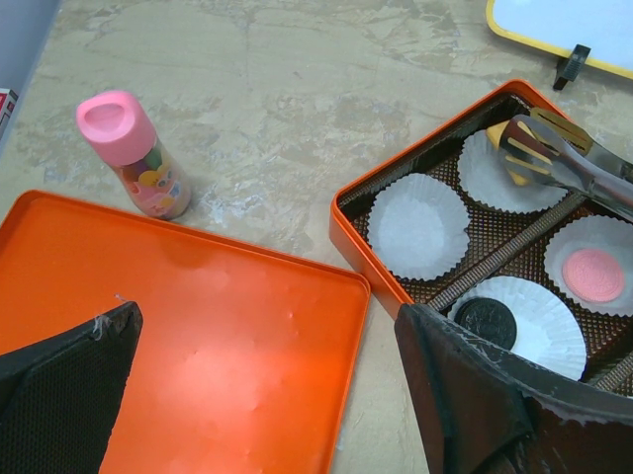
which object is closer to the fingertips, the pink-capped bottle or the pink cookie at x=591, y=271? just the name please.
the pink-capped bottle

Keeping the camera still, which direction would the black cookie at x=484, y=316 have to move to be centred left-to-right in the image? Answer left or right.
left

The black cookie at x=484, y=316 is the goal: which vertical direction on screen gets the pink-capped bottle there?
down

